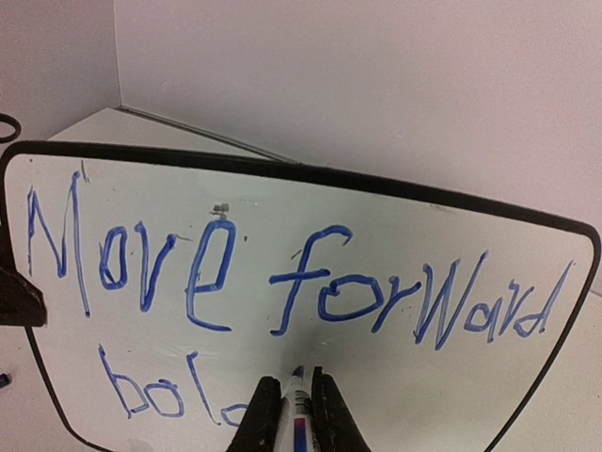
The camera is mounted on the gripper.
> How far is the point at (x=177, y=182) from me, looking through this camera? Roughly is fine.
11 cm.
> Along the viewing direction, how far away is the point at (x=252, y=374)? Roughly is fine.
14 cm.
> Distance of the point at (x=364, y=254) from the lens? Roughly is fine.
12 cm.
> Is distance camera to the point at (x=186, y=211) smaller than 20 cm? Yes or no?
Yes.
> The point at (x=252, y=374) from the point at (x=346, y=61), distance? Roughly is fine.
42 cm.
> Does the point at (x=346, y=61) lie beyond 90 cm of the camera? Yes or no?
No.
